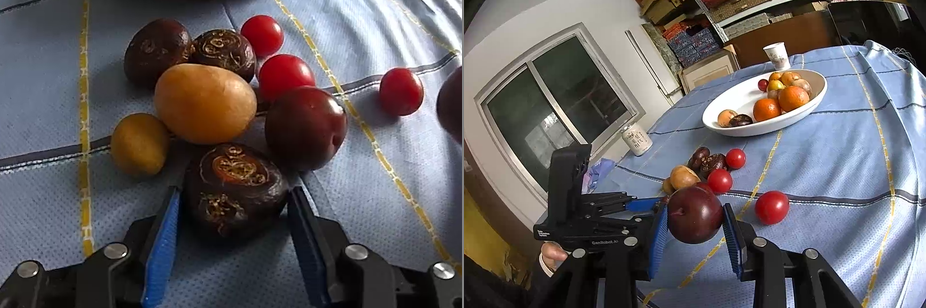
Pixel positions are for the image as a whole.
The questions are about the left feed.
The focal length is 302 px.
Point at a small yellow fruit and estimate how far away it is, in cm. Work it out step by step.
Position in the image: (140, 144)
Opposite edges: (126, 173), (154, 115)
Size in pixels = √((154 - 126)² + (173 - 115)²) = 64 px
Real size ≈ 2.8 cm
Distance from the camera = focal length × real size / size in pixels = 302 × 2.8 / 64 = 13.2 cm
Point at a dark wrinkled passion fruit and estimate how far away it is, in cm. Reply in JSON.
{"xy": [235, 190], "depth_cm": 11.5}
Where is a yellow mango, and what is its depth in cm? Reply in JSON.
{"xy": [206, 102], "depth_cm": 12.1}
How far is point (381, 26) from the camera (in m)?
0.25
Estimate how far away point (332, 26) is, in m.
0.23
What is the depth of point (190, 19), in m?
0.21
